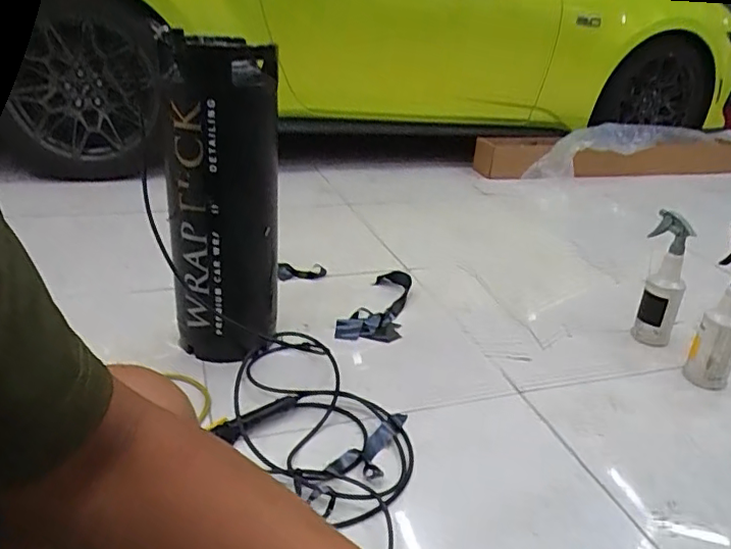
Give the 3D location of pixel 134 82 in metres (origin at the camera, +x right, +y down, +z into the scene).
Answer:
(-0.904, -0.751, 2.247)

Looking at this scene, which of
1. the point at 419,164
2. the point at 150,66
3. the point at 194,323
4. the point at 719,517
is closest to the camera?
the point at 719,517

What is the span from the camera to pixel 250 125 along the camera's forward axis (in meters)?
1.131

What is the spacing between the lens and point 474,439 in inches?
41.59

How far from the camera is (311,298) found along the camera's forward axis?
4.938 ft

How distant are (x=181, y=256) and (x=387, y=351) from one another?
0.509 meters

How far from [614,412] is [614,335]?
319mm

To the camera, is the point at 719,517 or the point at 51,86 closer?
the point at 719,517

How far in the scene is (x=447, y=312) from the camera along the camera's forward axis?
1521mm

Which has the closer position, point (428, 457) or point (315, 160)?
point (428, 457)

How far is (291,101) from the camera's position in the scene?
2.793 meters

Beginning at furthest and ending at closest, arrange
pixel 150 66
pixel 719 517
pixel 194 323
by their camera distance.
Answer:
pixel 150 66 > pixel 194 323 > pixel 719 517

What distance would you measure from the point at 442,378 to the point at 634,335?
52.7 cm

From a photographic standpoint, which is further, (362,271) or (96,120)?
(96,120)

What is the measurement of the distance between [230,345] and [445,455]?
0.483 m

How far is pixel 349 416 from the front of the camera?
1.078 meters

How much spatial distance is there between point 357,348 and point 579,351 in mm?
530

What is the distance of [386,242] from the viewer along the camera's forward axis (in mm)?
2056

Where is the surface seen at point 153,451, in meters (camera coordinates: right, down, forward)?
(-0.114, 0.095, 0.309)

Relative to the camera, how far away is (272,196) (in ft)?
4.091

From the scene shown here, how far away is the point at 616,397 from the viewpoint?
1192 millimetres

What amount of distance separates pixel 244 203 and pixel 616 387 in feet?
2.918

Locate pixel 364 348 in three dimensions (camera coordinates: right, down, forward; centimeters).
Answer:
(-0.2, 17.3, 134.5)
